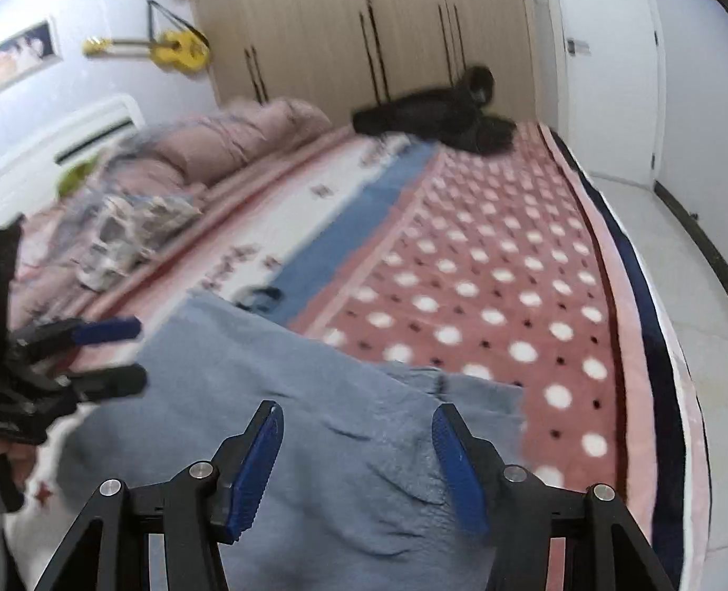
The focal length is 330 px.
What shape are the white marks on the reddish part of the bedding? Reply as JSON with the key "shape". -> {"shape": "round"}
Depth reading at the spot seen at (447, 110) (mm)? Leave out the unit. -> 654
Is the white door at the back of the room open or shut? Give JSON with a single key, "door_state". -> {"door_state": "shut"}
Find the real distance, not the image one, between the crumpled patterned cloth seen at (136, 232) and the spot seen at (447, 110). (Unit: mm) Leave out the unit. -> 719
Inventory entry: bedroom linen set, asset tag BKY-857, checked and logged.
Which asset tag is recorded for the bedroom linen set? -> The recorded asset tag is BKY-857.
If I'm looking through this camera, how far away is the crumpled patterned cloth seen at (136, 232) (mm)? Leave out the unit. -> 516
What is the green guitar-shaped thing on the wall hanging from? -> It's yellow, not green, and hangs by a dark strap.
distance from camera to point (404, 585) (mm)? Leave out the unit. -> 92
